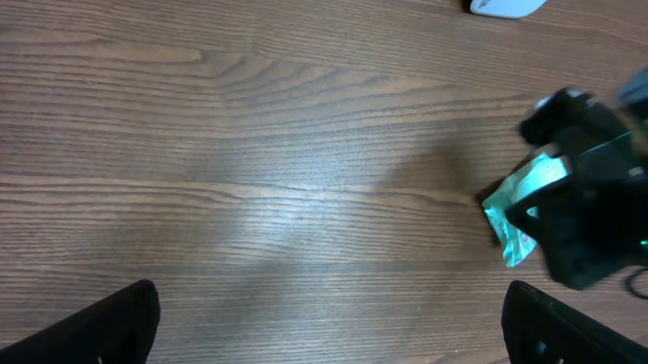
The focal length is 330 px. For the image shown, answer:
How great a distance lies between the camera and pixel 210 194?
28.6 centimetres

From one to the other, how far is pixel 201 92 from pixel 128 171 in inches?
3.63

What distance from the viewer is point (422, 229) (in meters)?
0.331

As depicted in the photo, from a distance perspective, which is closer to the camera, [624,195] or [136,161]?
[624,195]

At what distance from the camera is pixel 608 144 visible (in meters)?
0.206

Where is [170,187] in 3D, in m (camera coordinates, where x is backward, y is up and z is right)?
(-0.279, -0.004, -0.132)

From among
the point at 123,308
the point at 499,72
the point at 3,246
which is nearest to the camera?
the point at 123,308

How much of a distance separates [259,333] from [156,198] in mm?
145

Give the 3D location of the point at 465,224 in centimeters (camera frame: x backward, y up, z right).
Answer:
(-34.4, -4.4, 14.6)

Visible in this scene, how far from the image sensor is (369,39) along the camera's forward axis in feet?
1.123

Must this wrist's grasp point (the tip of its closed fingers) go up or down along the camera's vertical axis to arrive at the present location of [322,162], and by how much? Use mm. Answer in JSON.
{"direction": "up", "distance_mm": 54}

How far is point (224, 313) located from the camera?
0.278 m

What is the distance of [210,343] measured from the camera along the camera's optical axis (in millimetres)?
273

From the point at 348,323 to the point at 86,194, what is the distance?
249mm

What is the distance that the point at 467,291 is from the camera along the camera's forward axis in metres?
0.335

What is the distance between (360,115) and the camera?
32.9 centimetres

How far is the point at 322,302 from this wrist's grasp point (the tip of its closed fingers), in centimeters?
21.7

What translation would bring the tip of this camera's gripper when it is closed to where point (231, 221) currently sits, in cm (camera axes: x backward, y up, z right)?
(-19.3, 0.0, -8.2)

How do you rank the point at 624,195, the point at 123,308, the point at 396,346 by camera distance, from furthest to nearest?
the point at 396,346 → the point at 624,195 → the point at 123,308

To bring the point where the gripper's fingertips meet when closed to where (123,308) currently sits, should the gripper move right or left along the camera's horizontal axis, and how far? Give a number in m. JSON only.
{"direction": "left", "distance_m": 0.046}

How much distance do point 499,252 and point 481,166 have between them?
0.094m

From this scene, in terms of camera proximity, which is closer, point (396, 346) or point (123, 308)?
point (123, 308)

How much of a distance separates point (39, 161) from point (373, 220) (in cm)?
28.5

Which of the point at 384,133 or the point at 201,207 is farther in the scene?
the point at 384,133

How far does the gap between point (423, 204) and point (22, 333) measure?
0.350 metres

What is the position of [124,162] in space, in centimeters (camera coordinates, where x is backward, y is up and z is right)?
(-27.3, 1.8, -16.9)

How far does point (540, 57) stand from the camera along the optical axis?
39.8 cm
